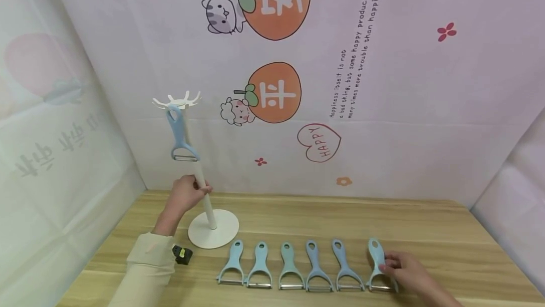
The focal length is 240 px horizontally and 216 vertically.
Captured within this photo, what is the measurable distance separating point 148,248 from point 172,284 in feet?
0.66

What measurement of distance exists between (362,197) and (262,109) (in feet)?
1.51

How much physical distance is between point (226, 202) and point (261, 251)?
22.3cm

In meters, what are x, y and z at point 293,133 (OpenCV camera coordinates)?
(0.053, -0.056, 0.617)

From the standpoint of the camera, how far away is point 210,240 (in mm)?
623

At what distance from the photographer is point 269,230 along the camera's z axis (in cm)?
64.6

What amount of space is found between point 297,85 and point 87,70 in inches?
18.65

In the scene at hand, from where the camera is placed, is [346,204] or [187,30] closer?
[187,30]

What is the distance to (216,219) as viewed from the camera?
2.257 feet

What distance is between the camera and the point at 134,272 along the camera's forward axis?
1.215 ft

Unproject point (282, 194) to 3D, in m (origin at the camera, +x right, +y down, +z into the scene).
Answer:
(0.031, 0.148, 0.778)

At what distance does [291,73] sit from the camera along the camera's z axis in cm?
51.5

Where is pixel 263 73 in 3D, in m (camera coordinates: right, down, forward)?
(-0.019, -0.195, 0.516)

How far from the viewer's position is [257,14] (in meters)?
0.44

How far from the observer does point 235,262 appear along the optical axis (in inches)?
21.87

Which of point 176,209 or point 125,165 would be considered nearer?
point 176,209

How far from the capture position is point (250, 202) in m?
0.74

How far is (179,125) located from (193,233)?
0.37 metres

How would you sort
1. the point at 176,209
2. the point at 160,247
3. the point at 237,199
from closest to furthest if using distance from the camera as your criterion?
the point at 160,247, the point at 176,209, the point at 237,199

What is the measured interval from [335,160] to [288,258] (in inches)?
12.10

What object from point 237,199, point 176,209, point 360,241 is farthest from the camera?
point 237,199

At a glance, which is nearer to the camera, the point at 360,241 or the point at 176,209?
the point at 176,209

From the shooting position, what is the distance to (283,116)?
1.929 ft
